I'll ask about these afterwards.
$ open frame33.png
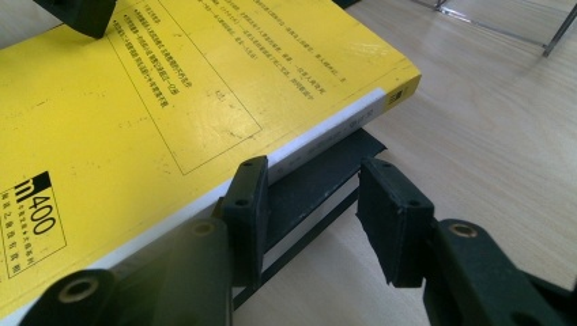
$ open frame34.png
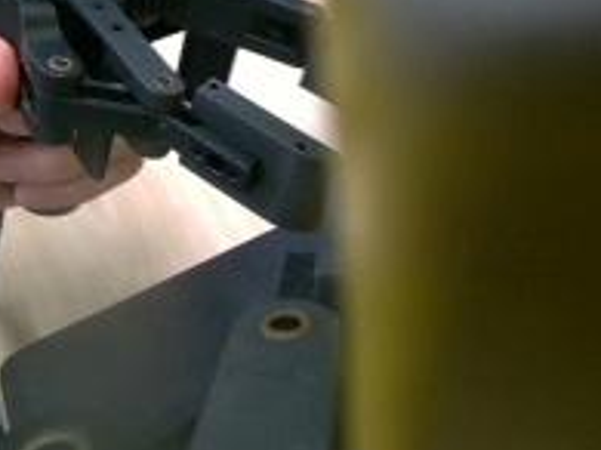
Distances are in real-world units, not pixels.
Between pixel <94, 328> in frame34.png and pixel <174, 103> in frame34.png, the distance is 0.158m.
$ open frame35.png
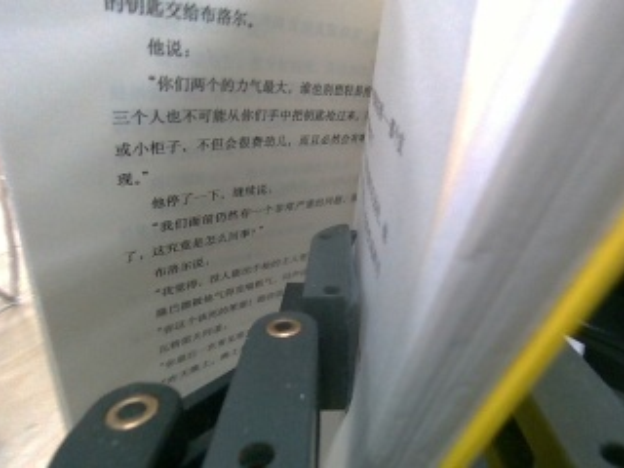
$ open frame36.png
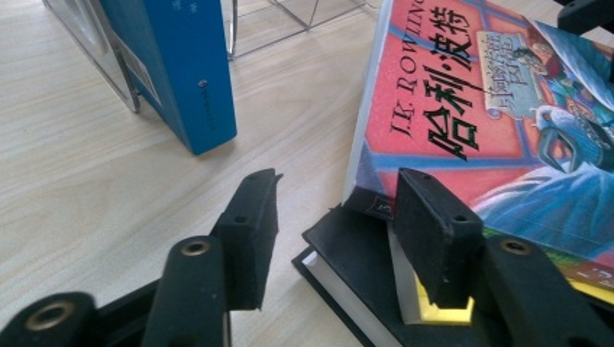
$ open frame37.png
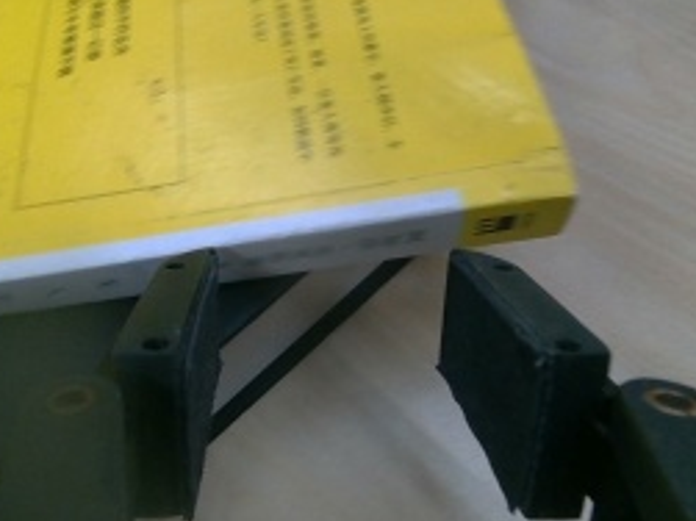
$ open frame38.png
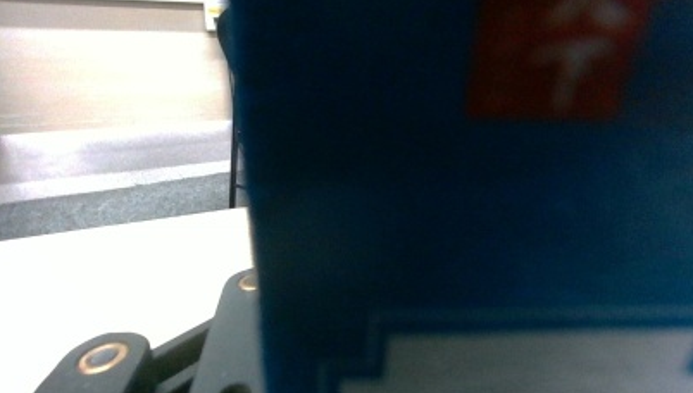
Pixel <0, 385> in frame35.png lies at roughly 0.225m from the camera.
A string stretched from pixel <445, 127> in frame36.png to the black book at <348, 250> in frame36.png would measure 0.061m.
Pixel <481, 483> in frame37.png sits 0.136m from the camera.
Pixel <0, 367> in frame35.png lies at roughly 0.232m from the camera.
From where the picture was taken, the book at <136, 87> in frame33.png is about 0.123m away.
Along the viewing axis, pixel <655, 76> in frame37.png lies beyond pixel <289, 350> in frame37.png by 0.042m.
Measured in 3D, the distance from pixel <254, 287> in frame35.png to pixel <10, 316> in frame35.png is 0.188m.
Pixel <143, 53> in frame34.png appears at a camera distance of 0.172m.
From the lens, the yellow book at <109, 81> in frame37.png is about 0.116m away.
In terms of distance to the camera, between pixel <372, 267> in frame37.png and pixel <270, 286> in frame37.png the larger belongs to pixel <372, 267> in frame37.png.
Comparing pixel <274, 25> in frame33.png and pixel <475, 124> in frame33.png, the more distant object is pixel <475, 124> in frame33.png.
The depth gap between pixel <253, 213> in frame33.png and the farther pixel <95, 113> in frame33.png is 0.043m.
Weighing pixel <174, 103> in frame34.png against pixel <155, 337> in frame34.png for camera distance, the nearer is pixel <174, 103> in frame34.png.
